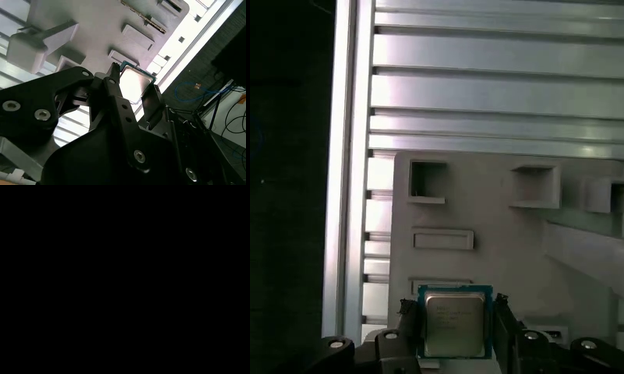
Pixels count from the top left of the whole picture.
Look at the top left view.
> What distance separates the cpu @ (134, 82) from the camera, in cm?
Roughly 14.7 cm from the viewpoint.
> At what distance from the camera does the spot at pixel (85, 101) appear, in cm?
It's roughly 10.8 cm from the lens.
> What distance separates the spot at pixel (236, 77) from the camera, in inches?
The camera is 37.7 in from the spot at pixel (236, 77).
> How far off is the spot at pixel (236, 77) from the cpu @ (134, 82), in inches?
Around 42.5 in, point to point.
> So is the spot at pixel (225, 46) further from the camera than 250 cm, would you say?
no
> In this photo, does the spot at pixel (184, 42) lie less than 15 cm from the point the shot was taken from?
no
